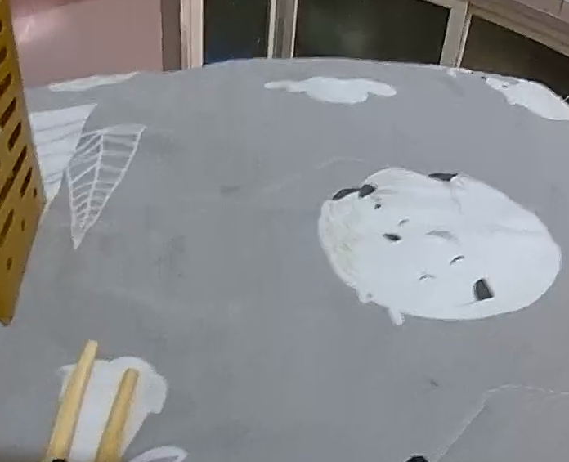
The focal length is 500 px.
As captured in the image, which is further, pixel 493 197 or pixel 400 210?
pixel 493 197

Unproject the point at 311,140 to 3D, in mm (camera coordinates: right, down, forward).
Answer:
(13, -45, 248)

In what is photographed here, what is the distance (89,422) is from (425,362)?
10.3cm

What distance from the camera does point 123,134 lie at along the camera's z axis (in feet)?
0.779

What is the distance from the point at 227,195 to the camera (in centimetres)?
20.7

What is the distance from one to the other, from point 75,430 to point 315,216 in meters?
0.122

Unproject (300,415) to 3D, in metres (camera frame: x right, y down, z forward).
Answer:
(0.005, 0.050, 0.132)

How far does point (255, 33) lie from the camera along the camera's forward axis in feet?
4.463

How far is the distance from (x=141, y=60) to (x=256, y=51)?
1.153 ft

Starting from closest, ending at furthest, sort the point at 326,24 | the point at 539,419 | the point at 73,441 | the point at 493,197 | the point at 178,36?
the point at 73,441
the point at 539,419
the point at 493,197
the point at 178,36
the point at 326,24

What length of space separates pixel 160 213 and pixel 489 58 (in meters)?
1.057

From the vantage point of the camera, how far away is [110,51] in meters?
1.116

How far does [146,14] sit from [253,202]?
1.121m

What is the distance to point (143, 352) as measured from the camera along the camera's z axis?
0.143 metres

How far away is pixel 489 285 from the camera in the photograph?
0.183 meters

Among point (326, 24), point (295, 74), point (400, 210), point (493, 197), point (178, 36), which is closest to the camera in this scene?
point (400, 210)

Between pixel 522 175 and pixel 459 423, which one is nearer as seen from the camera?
pixel 459 423

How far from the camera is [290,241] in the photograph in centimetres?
18.9

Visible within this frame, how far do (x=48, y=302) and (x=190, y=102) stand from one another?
0.490 feet

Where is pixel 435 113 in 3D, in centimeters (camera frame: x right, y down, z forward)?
(9.3, -7.5, 29.8)

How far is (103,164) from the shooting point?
0.718 feet

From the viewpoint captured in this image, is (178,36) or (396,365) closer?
(396,365)

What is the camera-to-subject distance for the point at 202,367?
0.463 feet
